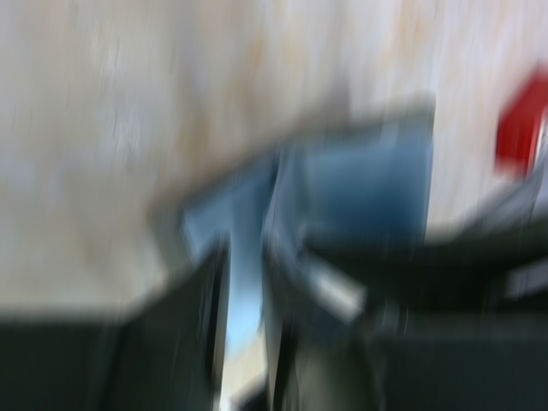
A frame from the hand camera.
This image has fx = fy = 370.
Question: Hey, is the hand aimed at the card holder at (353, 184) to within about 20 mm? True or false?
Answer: False.

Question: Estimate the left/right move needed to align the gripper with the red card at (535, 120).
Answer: 291 mm right.

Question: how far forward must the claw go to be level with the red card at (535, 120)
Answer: 219 mm.

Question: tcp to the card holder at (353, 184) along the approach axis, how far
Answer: 47 mm.

